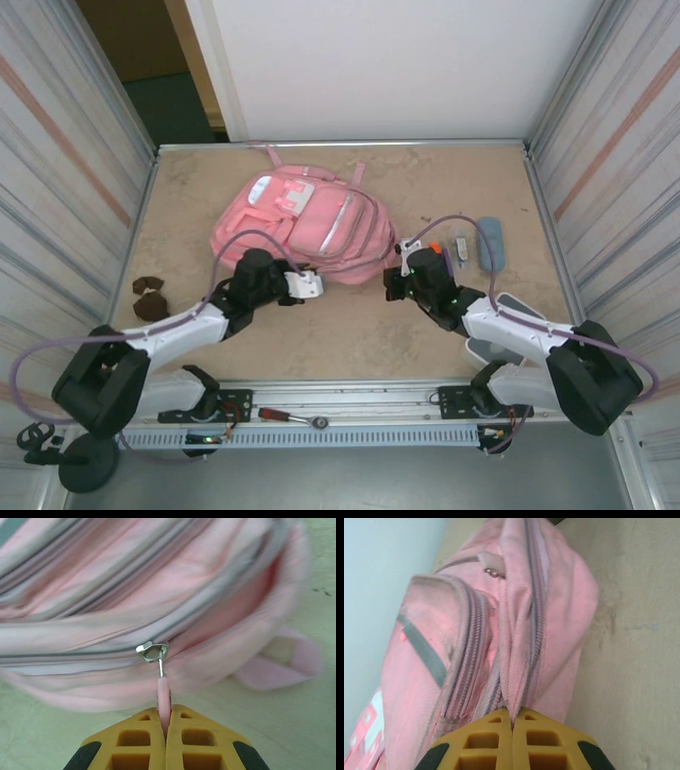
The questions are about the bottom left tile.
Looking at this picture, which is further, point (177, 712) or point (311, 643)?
point (311, 643)

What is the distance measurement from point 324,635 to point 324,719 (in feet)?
0.223

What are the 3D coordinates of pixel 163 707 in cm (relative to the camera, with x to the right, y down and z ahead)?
(-0.2, 2.5, 8.2)

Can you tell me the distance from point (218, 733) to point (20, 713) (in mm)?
257

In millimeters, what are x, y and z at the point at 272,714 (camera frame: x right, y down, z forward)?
(81, 55, 159)

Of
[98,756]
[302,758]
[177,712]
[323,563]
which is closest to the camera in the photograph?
[98,756]

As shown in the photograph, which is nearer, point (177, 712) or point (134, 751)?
point (134, 751)

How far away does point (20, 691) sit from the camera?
0.252m

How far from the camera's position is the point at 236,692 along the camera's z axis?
0.568ft

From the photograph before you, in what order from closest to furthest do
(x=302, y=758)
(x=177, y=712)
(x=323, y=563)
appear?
(x=177, y=712), (x=302, y=758), (x=323, y=563)

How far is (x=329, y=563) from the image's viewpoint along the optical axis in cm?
19.5

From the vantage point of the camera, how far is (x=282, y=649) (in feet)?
0.577

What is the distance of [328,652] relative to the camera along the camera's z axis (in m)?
0.164

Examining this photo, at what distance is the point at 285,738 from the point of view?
0.492 ft

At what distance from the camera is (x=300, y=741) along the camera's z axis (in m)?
0.146

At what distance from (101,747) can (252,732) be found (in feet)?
0.441

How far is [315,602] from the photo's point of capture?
0.601 feet

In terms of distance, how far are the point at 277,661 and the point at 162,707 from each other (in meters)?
0.131

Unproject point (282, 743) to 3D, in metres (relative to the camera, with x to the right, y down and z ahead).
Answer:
(0.084, 0.073, 0.149)

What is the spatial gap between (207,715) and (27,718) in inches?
7.96

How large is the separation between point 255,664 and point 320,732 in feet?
0.212

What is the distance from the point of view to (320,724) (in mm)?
147

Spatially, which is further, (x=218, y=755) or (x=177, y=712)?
(x=177, y=712)
